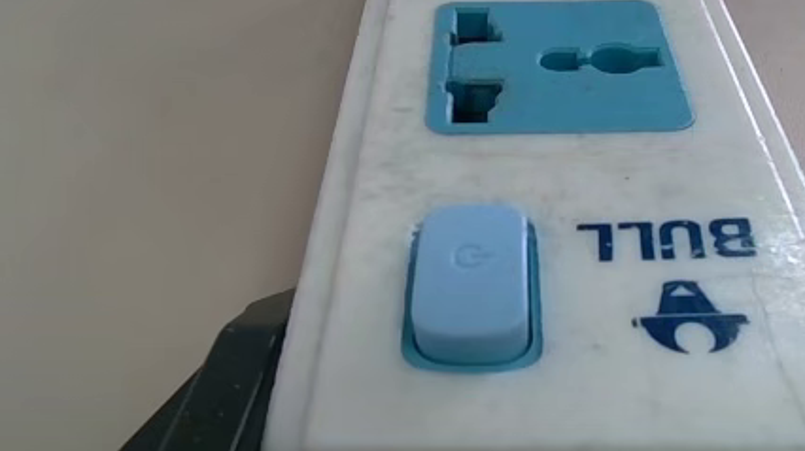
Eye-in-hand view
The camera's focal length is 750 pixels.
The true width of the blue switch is 0.011 metres.
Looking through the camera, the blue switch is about 0.069 metres away.
